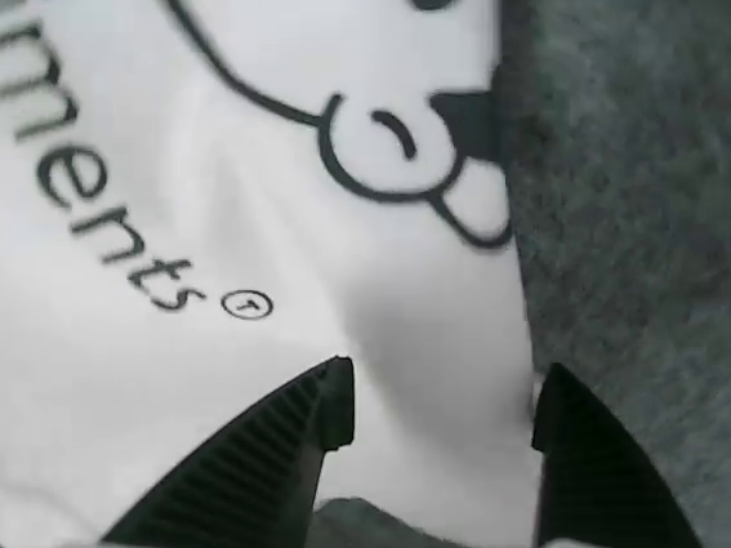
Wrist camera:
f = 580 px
distance from camera to the spot at (326, 498)? Use centimetres.
=> about 18.4 centimeters
distance from camera to the spot at (324, 396)? Use centimetres.
=> about 11.9 centimeters
distance from camera to the spot at (704, 476)? Use centimetres.
=> about 19.2 centimeters
